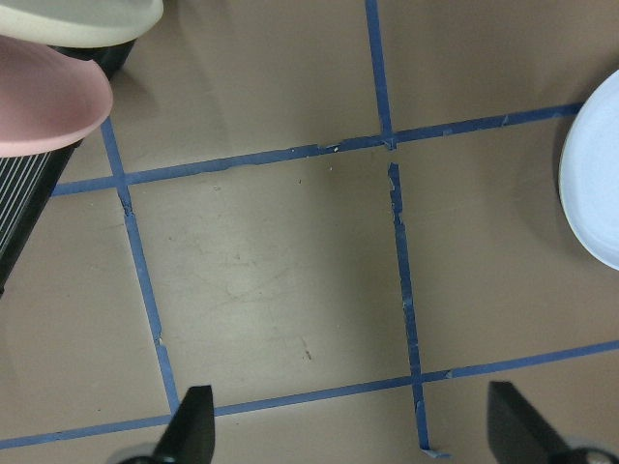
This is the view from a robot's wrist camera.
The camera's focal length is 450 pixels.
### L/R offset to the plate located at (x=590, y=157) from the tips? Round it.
Maybe 9 inches to the right.

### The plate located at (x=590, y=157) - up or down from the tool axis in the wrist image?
Move the hand up.

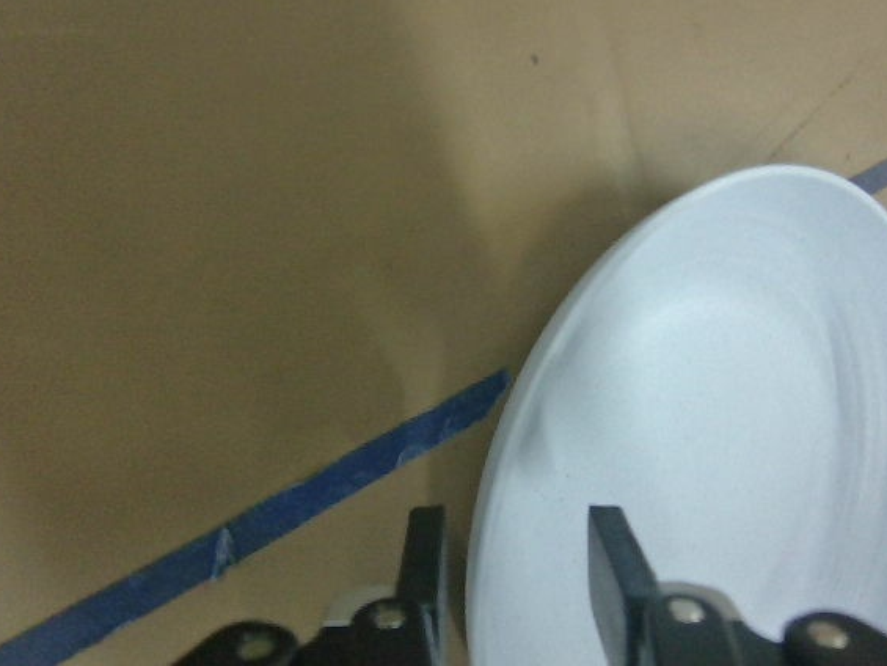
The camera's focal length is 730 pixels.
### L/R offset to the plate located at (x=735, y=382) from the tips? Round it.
Maybe 3 inches to the right.

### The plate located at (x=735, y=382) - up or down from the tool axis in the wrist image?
Move the hand up.

